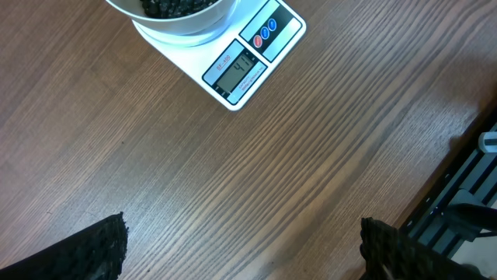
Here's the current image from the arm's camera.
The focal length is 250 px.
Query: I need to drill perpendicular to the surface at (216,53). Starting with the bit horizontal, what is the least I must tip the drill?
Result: ~86°
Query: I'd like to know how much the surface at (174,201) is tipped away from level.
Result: ~0°
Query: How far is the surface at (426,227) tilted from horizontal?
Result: ~1°
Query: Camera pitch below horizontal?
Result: ~87°
